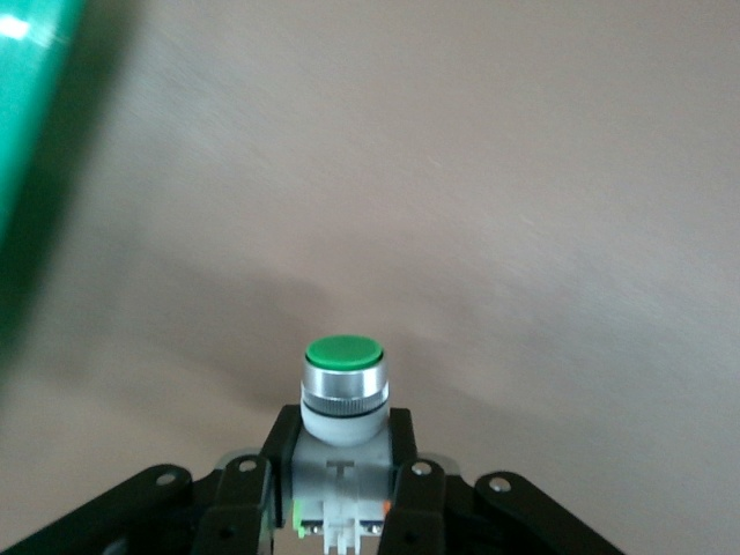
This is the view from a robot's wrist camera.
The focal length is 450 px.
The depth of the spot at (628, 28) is 181 mm.
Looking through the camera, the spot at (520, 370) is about 209 mm away.
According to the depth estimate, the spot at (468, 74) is 183 mm from the camera.
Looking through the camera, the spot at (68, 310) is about 199 mm away.
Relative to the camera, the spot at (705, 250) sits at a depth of 199 mm.
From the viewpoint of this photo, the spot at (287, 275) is 198 mm away.
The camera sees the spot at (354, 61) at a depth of 182 mm.
